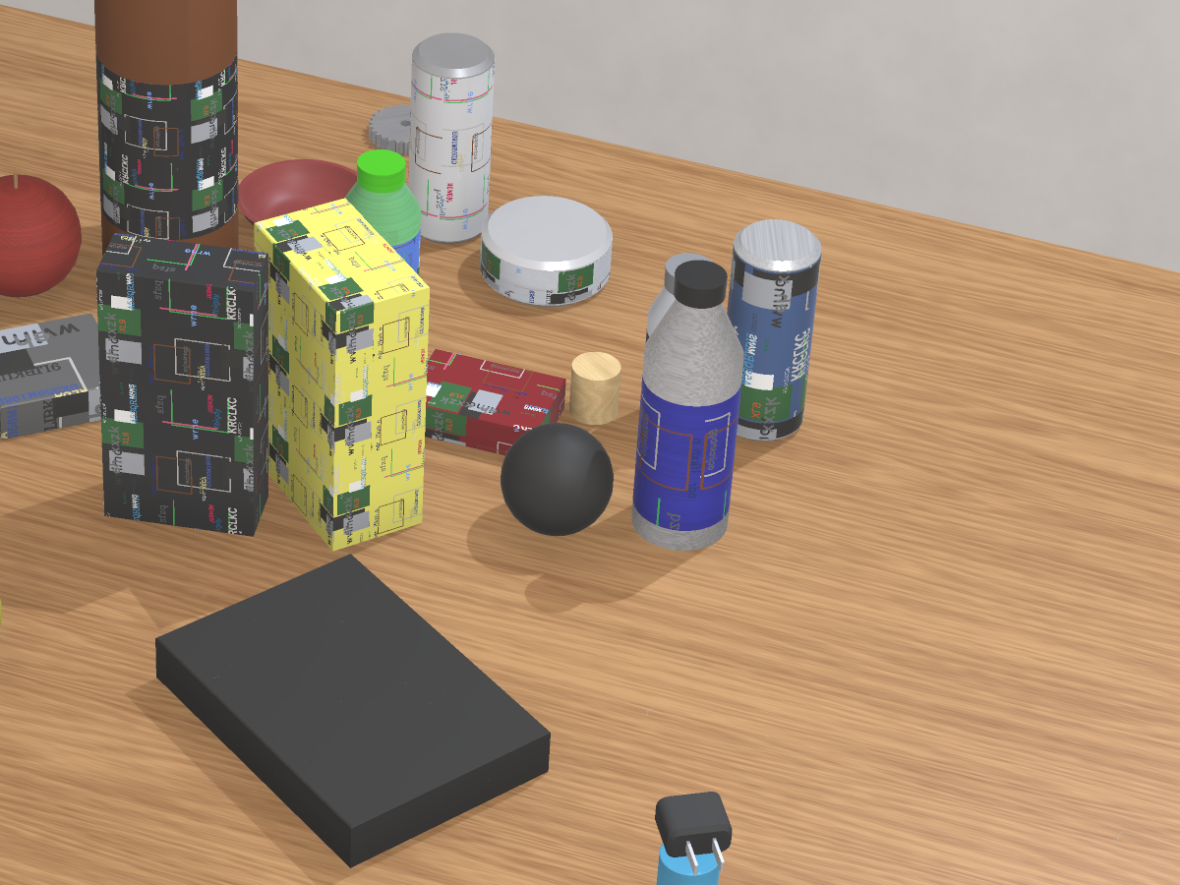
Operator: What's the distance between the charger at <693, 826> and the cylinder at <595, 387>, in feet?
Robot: 1.8
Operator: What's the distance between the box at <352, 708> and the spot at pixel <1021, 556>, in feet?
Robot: 1.4
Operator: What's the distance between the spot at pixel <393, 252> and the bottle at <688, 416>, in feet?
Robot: 0.6
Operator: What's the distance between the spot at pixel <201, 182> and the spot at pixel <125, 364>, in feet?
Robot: 0.8
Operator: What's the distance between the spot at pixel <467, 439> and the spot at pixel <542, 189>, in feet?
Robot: 1.0
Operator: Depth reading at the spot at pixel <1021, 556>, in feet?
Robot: 7.1
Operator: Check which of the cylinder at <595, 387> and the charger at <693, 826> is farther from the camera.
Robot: cylinder
